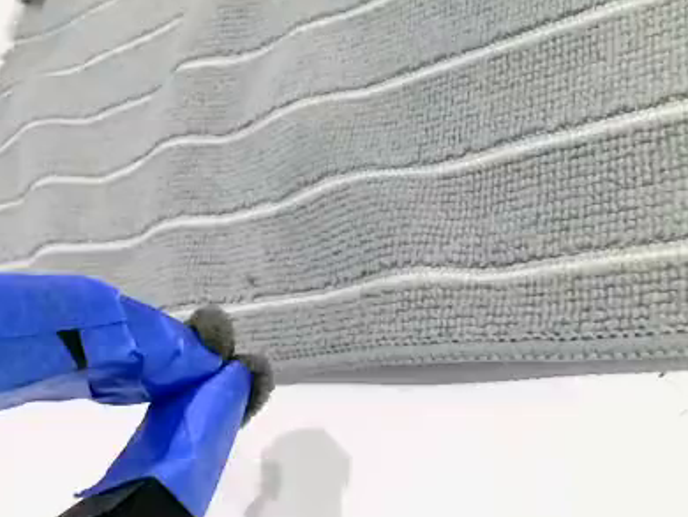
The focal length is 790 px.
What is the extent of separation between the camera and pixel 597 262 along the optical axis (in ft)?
0.44

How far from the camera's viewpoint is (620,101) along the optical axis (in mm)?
140

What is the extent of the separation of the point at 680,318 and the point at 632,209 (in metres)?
0.02

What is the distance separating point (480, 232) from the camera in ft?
0.49

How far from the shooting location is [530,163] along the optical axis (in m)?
0.15

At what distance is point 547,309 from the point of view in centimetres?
13.7

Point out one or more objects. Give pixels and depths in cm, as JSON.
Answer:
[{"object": "towel", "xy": [473, 131], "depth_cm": 15.7}]

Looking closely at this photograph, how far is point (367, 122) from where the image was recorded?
0.17 m

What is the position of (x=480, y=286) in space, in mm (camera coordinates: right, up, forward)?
(25, -5, 145)

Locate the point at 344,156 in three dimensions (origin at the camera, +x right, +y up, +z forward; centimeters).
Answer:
(0.0, 2.2, 17.3)

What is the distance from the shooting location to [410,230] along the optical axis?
157 millimetres

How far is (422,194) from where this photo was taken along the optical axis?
0.16 m

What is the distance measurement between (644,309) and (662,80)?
39mm
